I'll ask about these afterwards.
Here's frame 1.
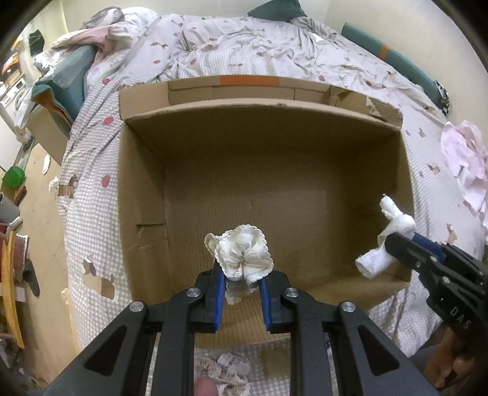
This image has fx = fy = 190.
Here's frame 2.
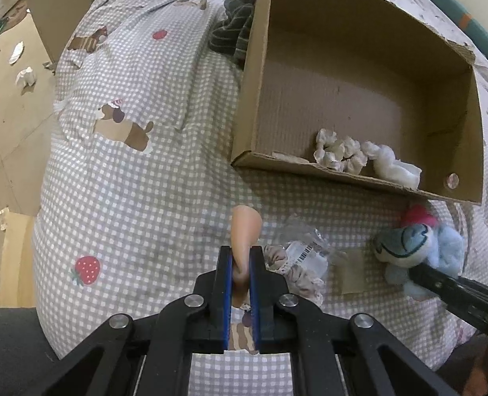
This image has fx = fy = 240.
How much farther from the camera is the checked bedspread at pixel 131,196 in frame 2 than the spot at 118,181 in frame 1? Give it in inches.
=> 3.2 inches
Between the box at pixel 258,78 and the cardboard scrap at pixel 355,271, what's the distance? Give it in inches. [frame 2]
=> 7.3 inches
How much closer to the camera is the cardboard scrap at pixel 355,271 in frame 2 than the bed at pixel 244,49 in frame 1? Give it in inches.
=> 12.8 inches
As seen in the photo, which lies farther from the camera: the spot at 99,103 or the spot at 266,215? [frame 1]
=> the spot at 99,103
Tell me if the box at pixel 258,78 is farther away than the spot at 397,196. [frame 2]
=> nope
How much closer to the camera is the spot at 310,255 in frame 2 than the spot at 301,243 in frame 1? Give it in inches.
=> 1.2 inches
